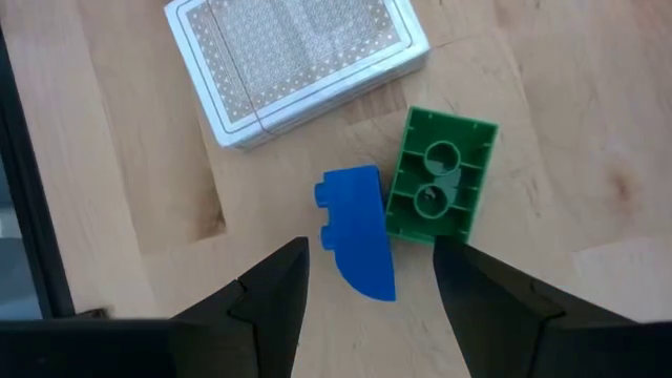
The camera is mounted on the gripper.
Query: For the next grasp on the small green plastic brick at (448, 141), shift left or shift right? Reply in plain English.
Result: The small green plastic brick at (448, 141) lies to the gripper's right.
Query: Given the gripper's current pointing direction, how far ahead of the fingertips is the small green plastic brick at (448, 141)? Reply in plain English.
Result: The small green plastic brick at (448, 141) lies ahead of the gripper tips, along the gripper axis, by 28 mm.
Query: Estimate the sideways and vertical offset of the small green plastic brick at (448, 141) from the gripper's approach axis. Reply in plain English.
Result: The in-plane displacement from the gripper axis to the small green plastic brick at (448, 141) amounts to 30 mm to the right and 29 mm up.
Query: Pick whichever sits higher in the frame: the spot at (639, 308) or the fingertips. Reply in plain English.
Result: The fingertips are higher in the frame.
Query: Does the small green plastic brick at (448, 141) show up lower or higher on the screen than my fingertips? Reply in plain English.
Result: In the image, the small green plastic brick at (448, 141) appears higher than the fingertips.
